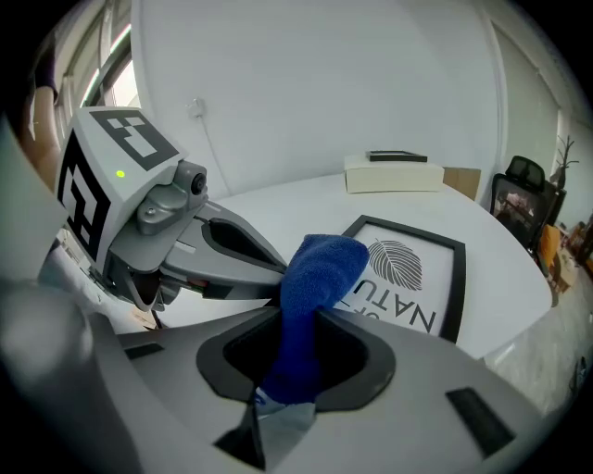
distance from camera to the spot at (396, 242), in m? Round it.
0.16 meters
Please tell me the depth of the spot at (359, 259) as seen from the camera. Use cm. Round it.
12 centimeters
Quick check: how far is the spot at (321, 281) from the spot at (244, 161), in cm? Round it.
67 centimeters
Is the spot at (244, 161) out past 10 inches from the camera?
yes
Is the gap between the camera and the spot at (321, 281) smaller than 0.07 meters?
no
